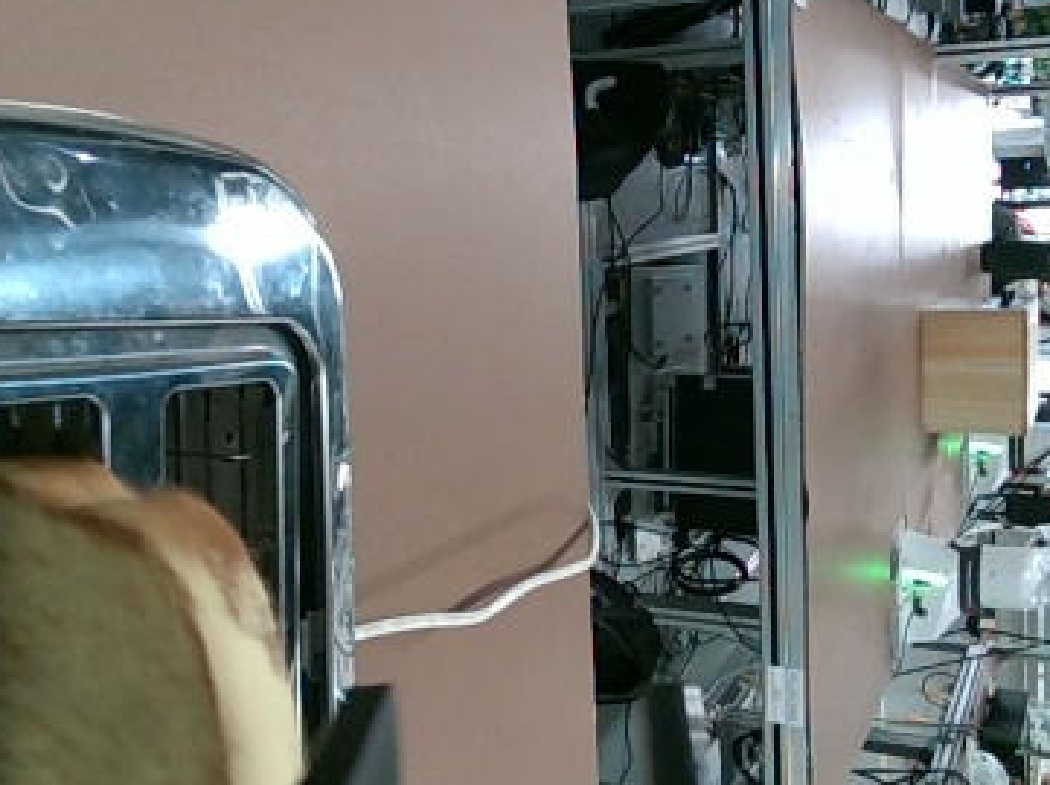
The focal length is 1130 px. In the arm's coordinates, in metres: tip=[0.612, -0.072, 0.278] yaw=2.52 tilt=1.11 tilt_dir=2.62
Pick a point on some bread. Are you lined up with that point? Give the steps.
Bread: at (117, 693)
Spot straight below the gripper: (228, 690)
Error right in the picture: about -0.005 m
Error up in the picture: about -0.003 m
Picture right, in the arm's axes = (cos(yaw), sin(yaw)) = (cos(2.52), sin(2.52)) = (-0.813, 0.582)
Picture up, in the arm's axes = (-sin(yaw), cos(yaw)) = (-0.582, -0.813)
Move = error right * picture right + error up * picture up = -0.005 * (-0.813, 0.582) + (-0.003) * (-0.582, -0.813) = (0.006, 0.000) m
New position = tip + move = (0.612, -0.072) + (0.006, 0.000) = (0.618, -0.072) m
Distance to move = sqrt(0.006^2 + 0.000^2) = 0.006 m
Lined up (within 0.02 m)? 0.006 < 0.02, so yes
